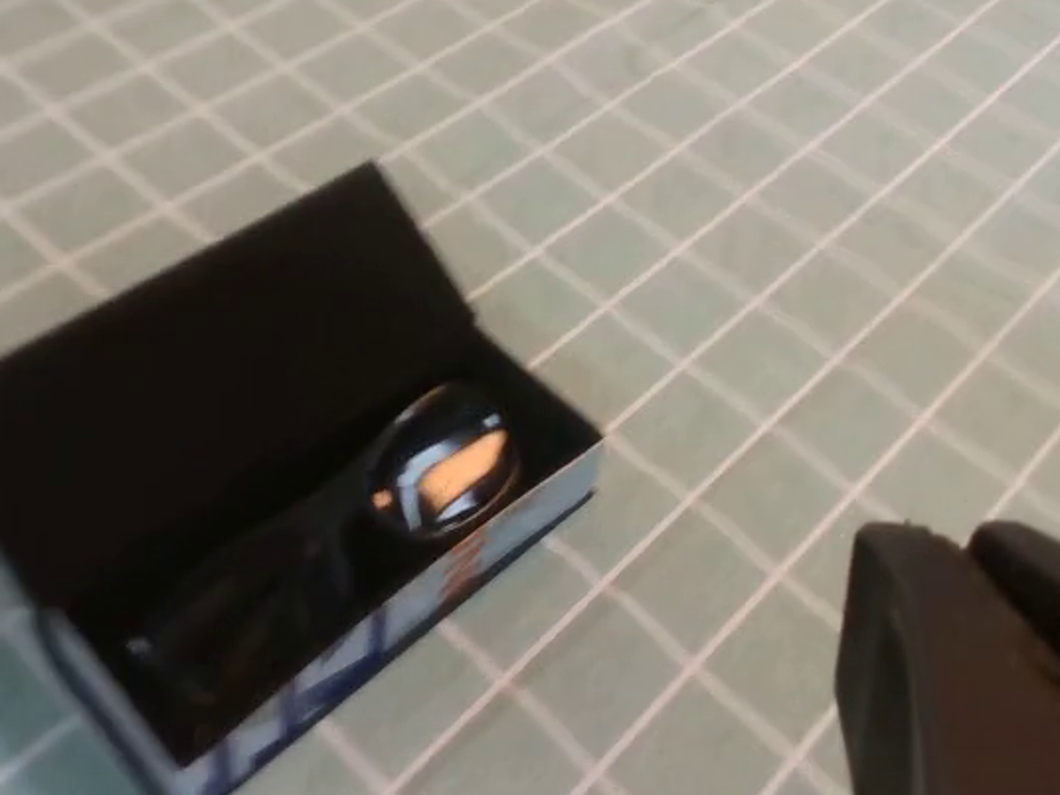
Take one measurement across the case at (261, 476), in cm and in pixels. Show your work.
Actual span: about 13.5 cm
Edges: (115, 296), (402, 651)
Span in pixels = sqrt((402 - 115)^2 + (651 - 296)^2) = 457 px
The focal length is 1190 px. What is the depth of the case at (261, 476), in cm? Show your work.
Distance = focal length * actual span / span in pixels = 1190 * 13.5 / 457 = 35.2 cm
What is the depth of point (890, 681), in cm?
9.8
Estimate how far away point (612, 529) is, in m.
0.396
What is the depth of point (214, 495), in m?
0.330
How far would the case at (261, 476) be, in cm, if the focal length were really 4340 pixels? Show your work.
Distance = focal length * actual span / span in pixels = 4340 * 13.5 / 457 = 128.2 cm
